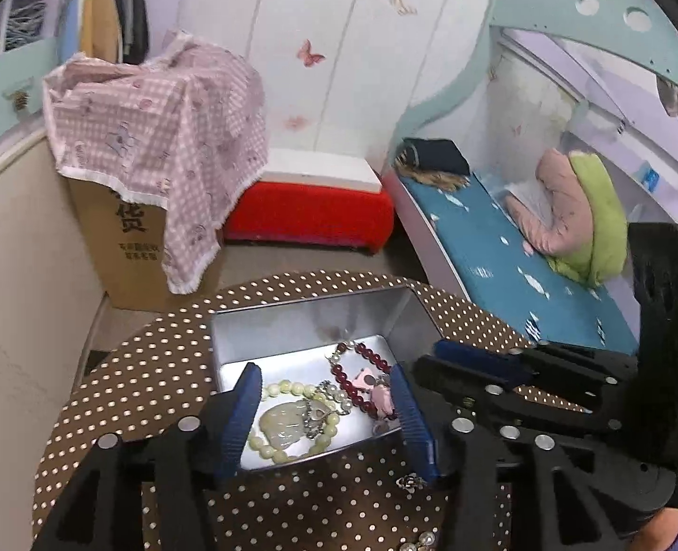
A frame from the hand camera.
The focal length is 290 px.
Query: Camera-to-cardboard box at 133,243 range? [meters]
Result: 0.751 metres
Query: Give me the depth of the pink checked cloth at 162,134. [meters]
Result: 0.512 metres
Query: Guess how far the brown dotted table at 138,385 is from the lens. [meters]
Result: 0.171 metres
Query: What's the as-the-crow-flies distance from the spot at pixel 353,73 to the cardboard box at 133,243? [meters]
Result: 1.155 metres
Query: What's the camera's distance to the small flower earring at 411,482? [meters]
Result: 0.167 metres
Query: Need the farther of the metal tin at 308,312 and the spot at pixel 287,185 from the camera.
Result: the spot at pixel 287,185
